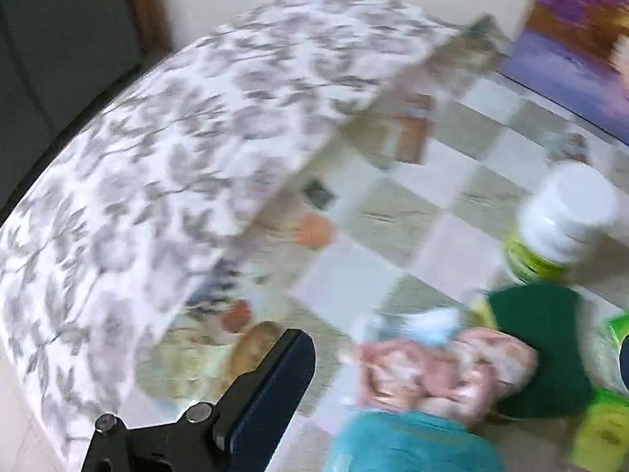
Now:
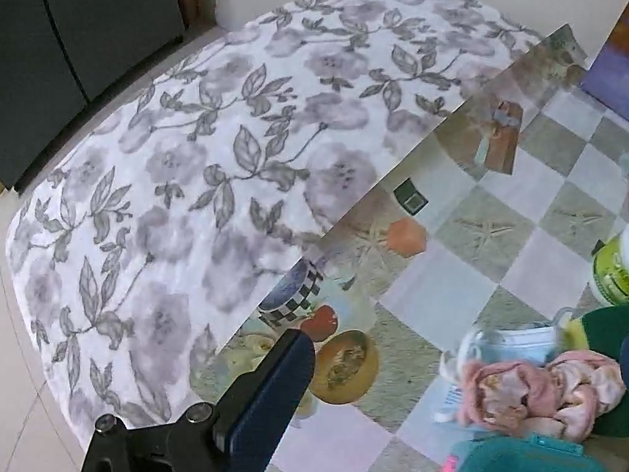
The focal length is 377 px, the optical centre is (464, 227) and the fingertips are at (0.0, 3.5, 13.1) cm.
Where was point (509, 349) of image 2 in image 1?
[407, 331]
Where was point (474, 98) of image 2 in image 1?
[383, 95]
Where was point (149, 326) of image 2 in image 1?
[102, 330]
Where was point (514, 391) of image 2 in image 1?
[405, 371]
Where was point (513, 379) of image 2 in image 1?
[402, 359]
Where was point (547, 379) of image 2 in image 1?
[438, 357]
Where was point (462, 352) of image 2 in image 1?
[361, 336]
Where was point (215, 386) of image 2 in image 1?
[153, 379]
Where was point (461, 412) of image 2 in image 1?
[359, 394]
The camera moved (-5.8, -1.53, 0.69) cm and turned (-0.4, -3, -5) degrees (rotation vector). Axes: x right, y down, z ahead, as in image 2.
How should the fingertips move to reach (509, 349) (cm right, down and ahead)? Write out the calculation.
In image 1: (407, 331)
Lens distortion: small
With the camera's turn undone = (407, 331) rotated by (0.4, 3, 5) degrees = (418, 323)
Parallax in x = 418 - 509 = -91 px
Pixels from centre = 418 - 464 = -46 px
Depth = (focal length * move right - pixels from centre * move ahead) / parallax = (377 * (-5.8) - (-46) * 0.69) / (-91) = (-2186.6 - (-31.74)) / (-91) = -2154.86 / (-91) = 23.7 cm
Right of the camera: about 2.9 cm
Down from the camera: about 8.0 cm
From the fingertips = (right, down, depth) - fingertips = (2.9, 8.0, 23.7) - (0.0, 3.5, 13.1) = (2.9, 4.5, 10.6) cm
Between the fingers? no
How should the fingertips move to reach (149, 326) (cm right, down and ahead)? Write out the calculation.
In image 1: (102, 330)
Lens distortion: large, but it has little effect on this depth
With the camera's turn undone = (102, 330) rotated by (0.4, 3, 5) degrees = (132, 293)
Parallax in y = 293 - 326 = -33 px
Pixels from centre = 293 - 227 = 66 px
Depth = (focal length * move down - pixels from centre * move ahead) / parallax = (377 * (-1.53) - 66 * 0.69) / (-33) = (-576.81 - 45.54) / (-33) = -622.35 / (-33) = 18.9 cm
Right of the camera: about -22.1 cm
Down from the camera: about 6.9 cm
From the fingertips = (right, down, depth) - fingertips = (-22.1, 6.9, 18.9) - (0.0, 3.5, 13.1) = (-22.1, 3.4, 5.8) cm
Between the fingers? no
